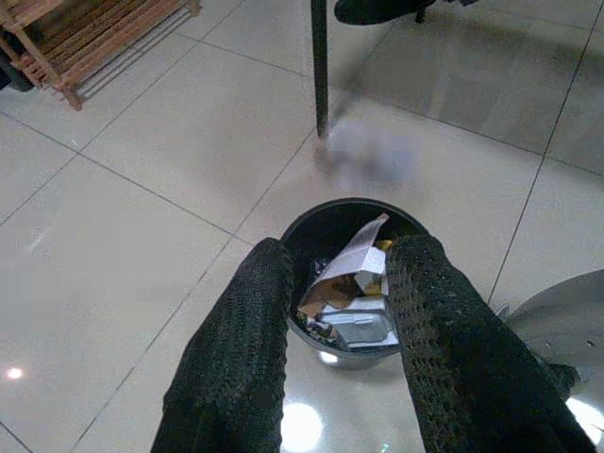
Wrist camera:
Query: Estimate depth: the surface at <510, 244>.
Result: 81 centimeters.
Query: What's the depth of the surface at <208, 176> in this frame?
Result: 93 centimeters.
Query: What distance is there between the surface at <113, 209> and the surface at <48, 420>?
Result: 45 centimeters.
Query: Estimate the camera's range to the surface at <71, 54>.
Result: 107 centimeters.
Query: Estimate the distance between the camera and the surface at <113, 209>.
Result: 91 centimeters.
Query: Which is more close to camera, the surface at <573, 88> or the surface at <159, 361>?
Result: The surface at <159, 361>.
